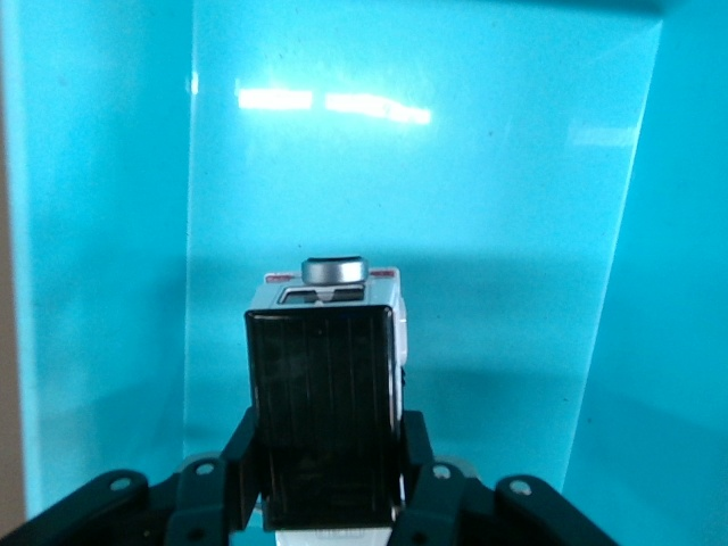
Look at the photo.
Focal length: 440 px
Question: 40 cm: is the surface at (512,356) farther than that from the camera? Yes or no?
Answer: no

